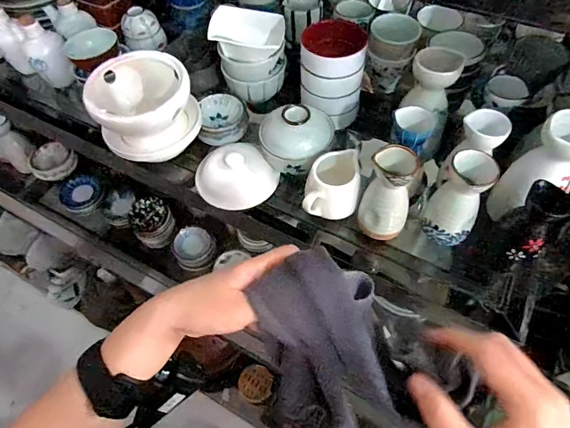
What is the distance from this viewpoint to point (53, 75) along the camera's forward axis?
0.698m

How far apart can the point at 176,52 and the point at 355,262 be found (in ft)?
1.703

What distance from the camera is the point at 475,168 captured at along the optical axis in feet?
1.443

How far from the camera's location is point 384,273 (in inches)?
25.20

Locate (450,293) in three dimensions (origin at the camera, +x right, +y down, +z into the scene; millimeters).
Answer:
(255, 121, 611)

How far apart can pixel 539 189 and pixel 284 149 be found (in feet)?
0.993

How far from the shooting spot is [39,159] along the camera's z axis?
1032mm

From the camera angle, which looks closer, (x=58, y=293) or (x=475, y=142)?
(x=475, y=142)

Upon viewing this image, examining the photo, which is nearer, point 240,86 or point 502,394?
point 502,394

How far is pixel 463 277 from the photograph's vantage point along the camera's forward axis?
0.603 meters

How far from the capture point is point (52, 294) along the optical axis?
1.367m

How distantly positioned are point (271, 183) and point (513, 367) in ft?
1.282

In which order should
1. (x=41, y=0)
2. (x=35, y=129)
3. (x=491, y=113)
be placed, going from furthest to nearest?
(x=35, y=129)
(x=41, y=0)
(x=491, y=113)

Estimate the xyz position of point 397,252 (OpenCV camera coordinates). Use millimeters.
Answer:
(178, 61, 627)

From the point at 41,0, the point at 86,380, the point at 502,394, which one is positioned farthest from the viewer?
the point at 41,0

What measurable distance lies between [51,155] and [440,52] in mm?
973

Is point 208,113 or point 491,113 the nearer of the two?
point 491,113

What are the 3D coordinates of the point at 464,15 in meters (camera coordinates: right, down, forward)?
(0.295, -0.327, 0.628)

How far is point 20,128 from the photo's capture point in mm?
1003

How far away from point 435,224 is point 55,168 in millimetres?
959

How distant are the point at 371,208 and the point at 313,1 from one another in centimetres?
39.0

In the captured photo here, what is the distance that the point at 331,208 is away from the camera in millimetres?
517

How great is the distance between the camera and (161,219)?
2.866 ft
